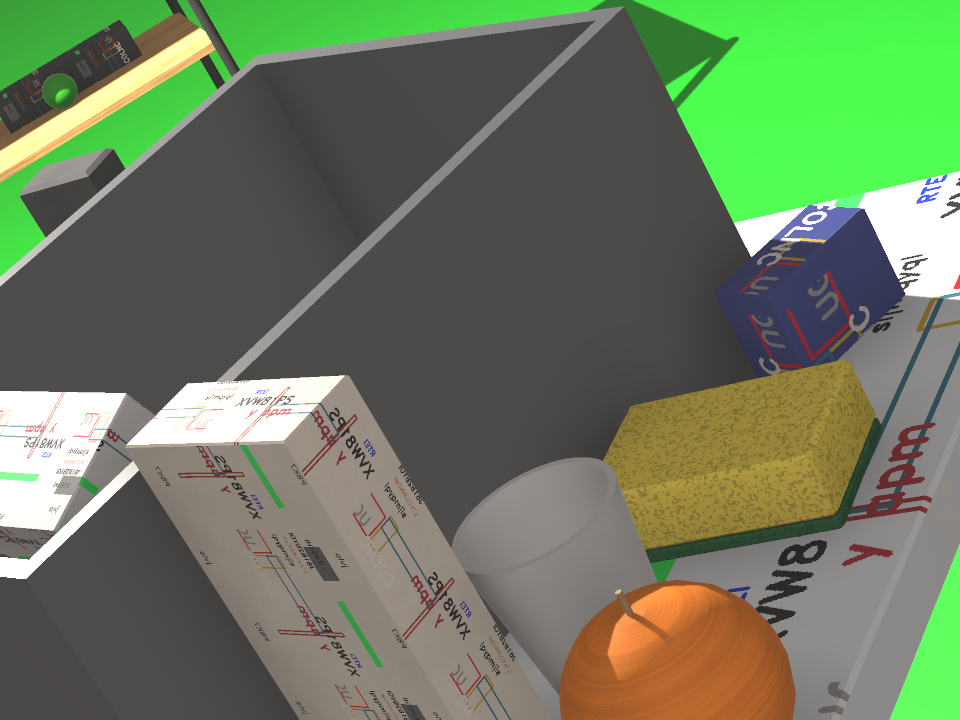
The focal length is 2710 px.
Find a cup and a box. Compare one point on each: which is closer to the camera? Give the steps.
Cup: at (565, 573), depth ≈ 98.2 cm
Box: at (810, 291), depth ≈ 117.1 cm
Depths: 98.2 < 117.1
Answer: cup
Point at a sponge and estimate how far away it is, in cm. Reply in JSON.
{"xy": [745, 461], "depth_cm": 107.3}
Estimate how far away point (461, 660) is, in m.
0.984
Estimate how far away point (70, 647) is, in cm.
98.0
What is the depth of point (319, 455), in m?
0.939
